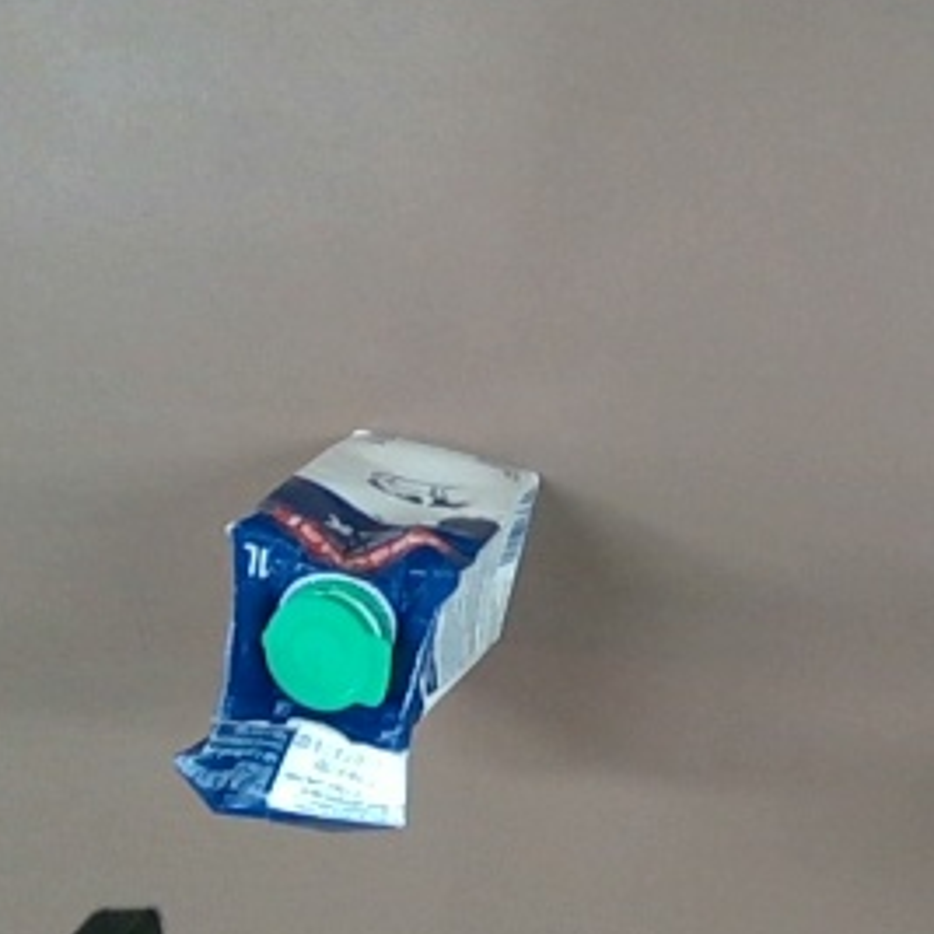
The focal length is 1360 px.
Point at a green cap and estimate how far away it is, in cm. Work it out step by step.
Location: (327, 645)
Endpoints: (328, 575), (328, 708)
Span in pixels = 708 - 575 = 133 px
Physical span ≈ 3.4 cm
Distance = focal length * physical span / span in pixels = 1360 * 3.4 / 133 = 34.8 cm
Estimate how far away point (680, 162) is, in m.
0.52
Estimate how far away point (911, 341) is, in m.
0.53
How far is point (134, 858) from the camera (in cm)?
56.0
